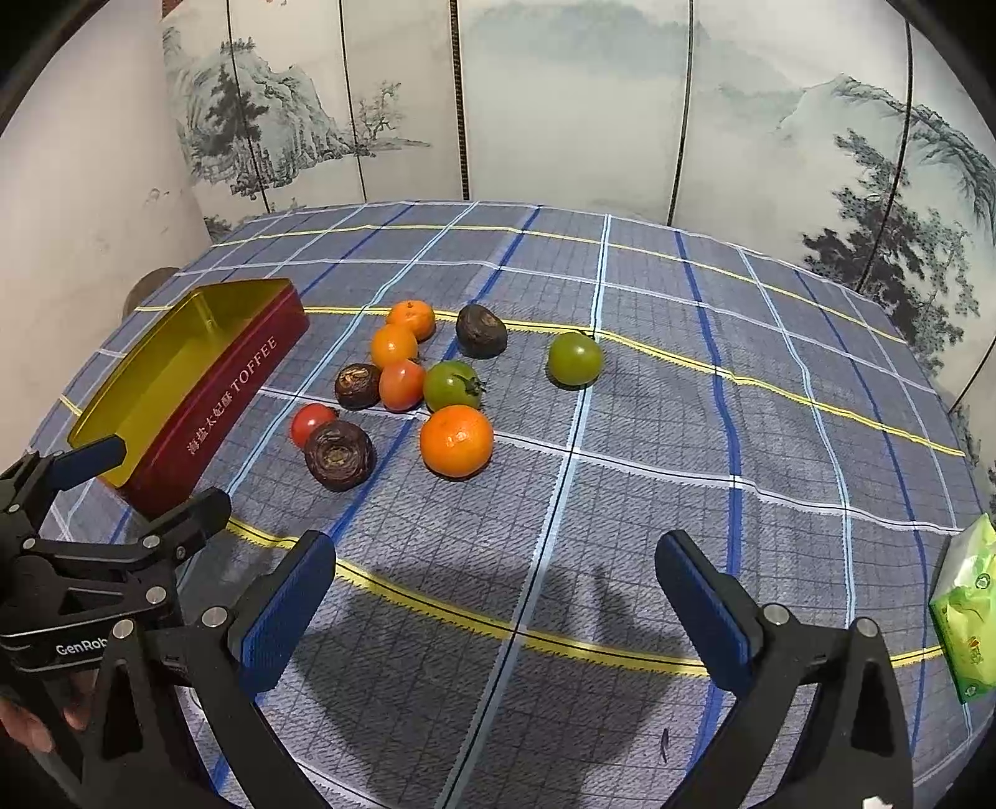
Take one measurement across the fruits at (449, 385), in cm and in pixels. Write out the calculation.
Real size: about 3.5 cm
Opposite edges: (423, 388), (482, 383)
Apparent size = sqrt((482 - 423)^2 + (388 - 383)^2) = 59 px
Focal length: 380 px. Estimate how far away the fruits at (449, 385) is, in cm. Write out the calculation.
Distance = focal length * real size / apparent size = 380 * 3.5 / 59 = 22.5 cm
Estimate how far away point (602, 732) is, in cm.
12.2
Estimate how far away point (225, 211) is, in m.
1.198
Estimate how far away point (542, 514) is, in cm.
19.7
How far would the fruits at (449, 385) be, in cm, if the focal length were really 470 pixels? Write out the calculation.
Distance = focal length * real size / apparent size = 470 * 3.5 / 59 = 27.9 cm
